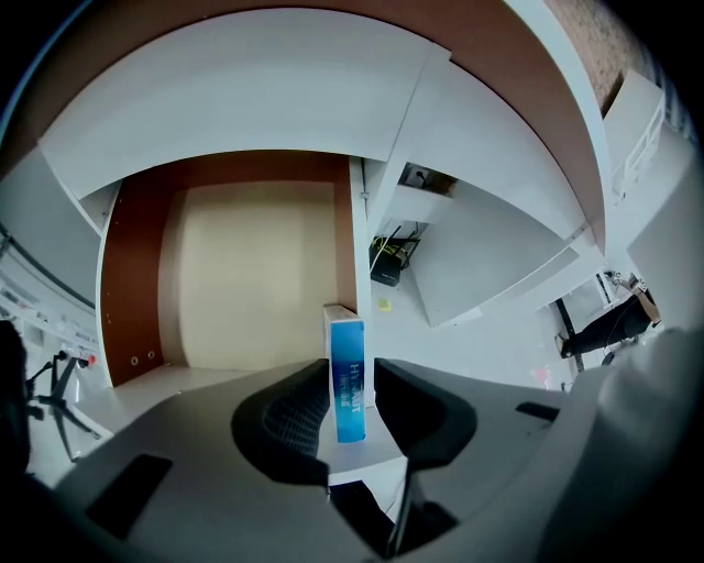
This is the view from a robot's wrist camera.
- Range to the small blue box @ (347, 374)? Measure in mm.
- 97 millimetres
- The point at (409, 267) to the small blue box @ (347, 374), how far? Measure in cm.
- 102.7 centimetres
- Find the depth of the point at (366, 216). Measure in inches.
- 6.0 inches
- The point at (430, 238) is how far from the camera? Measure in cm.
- 83.6 centimetres
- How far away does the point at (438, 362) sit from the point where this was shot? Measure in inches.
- 30.5 inches
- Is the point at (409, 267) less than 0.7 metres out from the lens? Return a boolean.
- false
